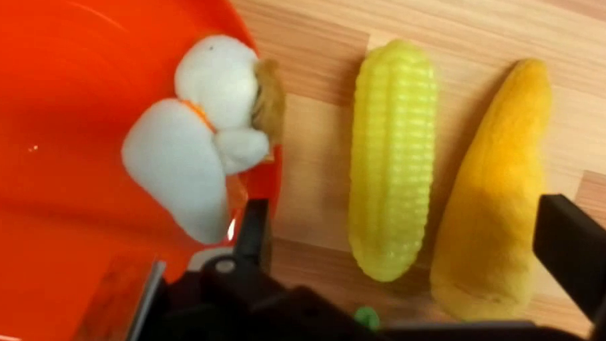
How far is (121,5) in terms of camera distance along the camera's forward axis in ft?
0.614

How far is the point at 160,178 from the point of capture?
16.6 centimetres

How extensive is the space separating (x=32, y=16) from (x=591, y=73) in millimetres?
231

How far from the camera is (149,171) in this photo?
166 millimetres

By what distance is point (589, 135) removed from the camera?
21.9 cm

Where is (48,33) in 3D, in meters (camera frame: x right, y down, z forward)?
(-0.096, -0.052, 0.189)

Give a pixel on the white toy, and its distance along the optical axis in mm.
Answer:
[179,153], 164 mm

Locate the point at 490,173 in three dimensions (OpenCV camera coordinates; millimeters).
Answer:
(76, 1, 195)

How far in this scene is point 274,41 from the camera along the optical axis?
19.9 centimetres

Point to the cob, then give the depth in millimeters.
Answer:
[392, 159], 181 millimeters

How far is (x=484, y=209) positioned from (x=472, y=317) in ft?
0.151

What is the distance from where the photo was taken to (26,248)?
0.682 feet

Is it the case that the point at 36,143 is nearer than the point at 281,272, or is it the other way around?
the point at 36,143

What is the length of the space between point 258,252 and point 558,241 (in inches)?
3.55

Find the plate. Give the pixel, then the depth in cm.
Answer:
[29, 187], 20.3 cm

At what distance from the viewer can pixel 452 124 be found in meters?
0.214

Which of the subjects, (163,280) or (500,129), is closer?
(163,280)

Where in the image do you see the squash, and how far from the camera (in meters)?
(492,206), 0.193 meters

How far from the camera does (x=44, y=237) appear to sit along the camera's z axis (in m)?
0.208

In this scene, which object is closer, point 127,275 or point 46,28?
point 127,275

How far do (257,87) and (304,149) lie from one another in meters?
0.050
